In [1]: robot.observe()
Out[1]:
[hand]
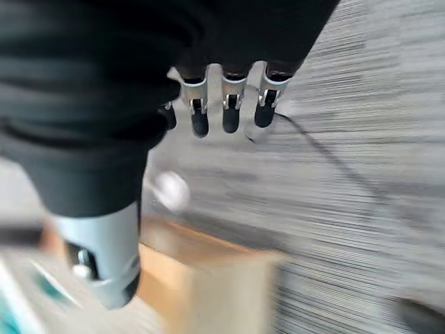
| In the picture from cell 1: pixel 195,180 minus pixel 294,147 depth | 203 mm. |
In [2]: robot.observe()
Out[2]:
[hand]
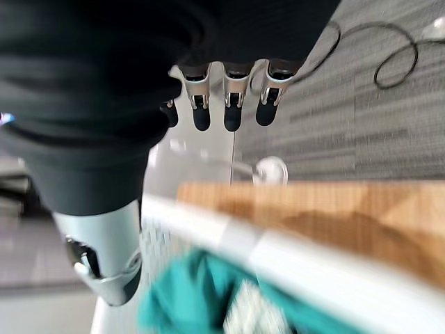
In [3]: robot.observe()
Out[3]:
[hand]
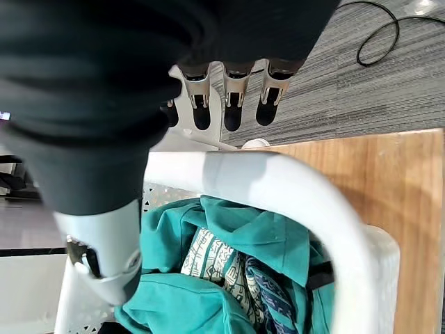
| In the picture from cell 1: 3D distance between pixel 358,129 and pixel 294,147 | 142 mm. |
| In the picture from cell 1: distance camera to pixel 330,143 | 528 mm. |
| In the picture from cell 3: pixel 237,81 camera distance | 151 mm. |
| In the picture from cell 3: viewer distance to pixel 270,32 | 75 mm. |
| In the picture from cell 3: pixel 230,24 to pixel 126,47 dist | 39 mm. |
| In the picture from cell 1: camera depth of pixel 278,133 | 617 mm. |
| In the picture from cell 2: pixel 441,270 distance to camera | 129 mm. |
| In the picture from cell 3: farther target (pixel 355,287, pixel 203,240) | Pixel 203,240. |
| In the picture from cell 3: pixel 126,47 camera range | 44 mm. |
